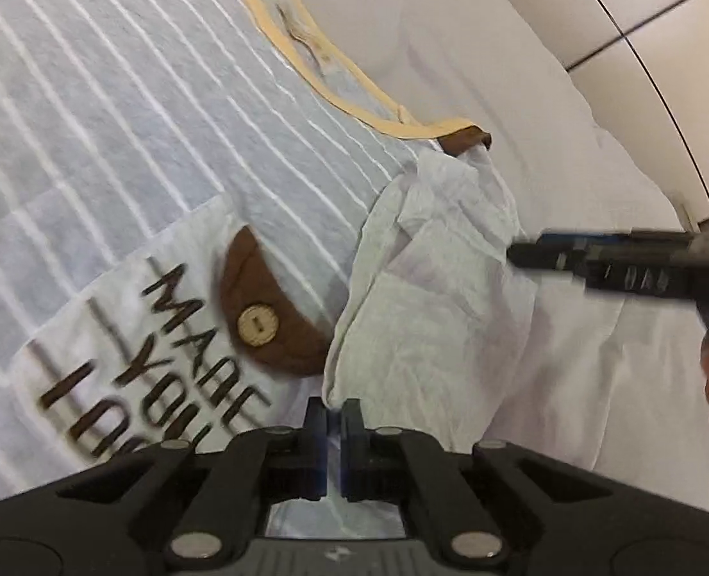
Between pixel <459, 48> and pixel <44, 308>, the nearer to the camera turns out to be pixel <44, 308>.
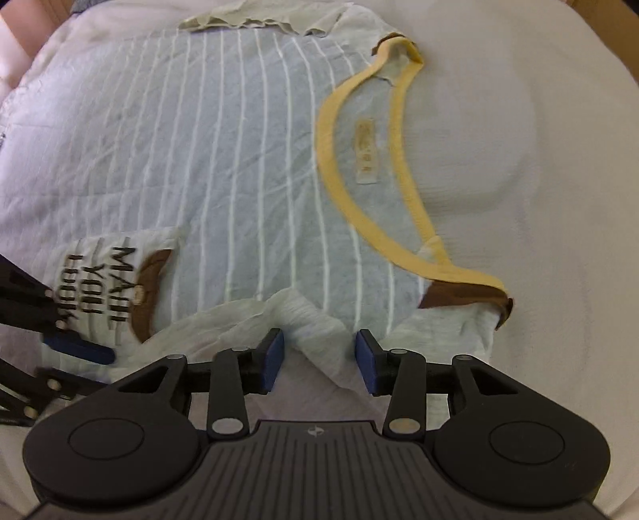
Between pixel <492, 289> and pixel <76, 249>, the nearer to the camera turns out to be pixel <492, 289>.
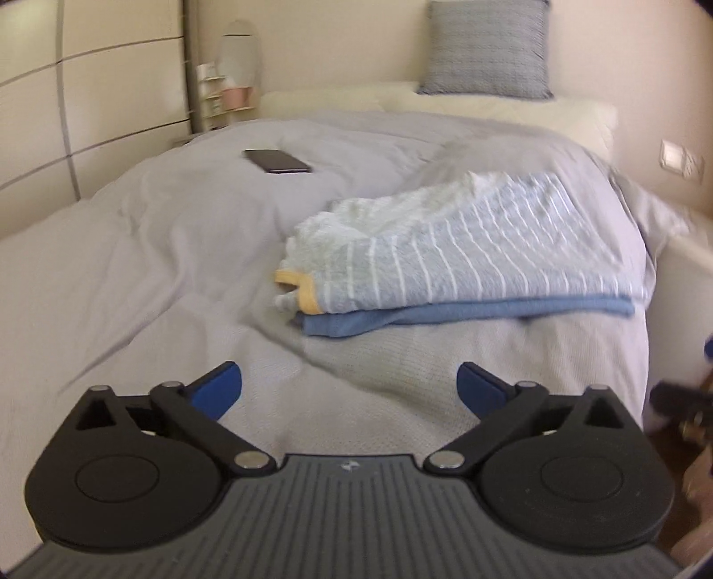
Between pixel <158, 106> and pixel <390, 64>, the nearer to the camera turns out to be pixel <390, 64>.
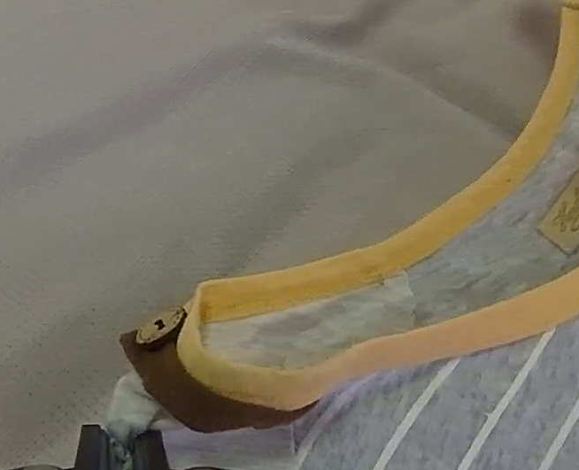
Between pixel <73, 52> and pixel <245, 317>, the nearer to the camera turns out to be pixel <245, 317>.
